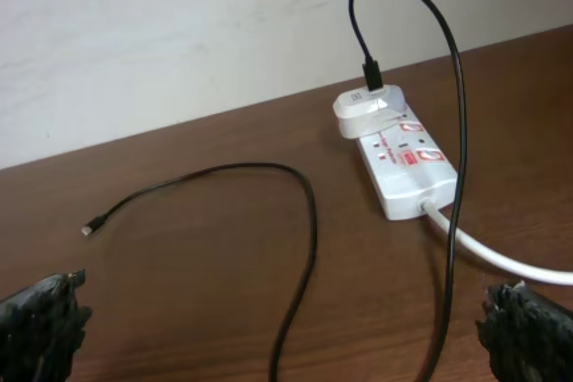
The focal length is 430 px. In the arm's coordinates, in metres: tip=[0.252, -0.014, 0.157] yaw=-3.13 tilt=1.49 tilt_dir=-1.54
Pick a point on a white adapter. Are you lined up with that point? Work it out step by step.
White adapter: at (414, 175)
Where the gripper would land if lowered straight down: below the image
Error right in the image ≈ 0.071 m
Error up in the image ≈ 0.230 m
Image right, in the arm's axes = (cos(yaw), sin(yaw)) = (cos(-3.13), sin(-3.13)) = (-1.000, -0.012)
Image up, in the arm's axes = (-sin(yaw), cos(yaw)) = (0.012, -1.000)
Move = error right · image right + error up · image up = 0.071 · (-1.000, -0.012) + 0.230 · (0.012, -1.000) = (-0.068, -0.231) m
Goal = tip + move = (0.252, -0.014) + (-0.068, -0.231) = (0.184, -0.245) m
Length of the move = √((-0.068)² + (-0.231)²) = 0.241 m
Lined up (within 0.02 m)? 0.241 ≥ 0.02, so no
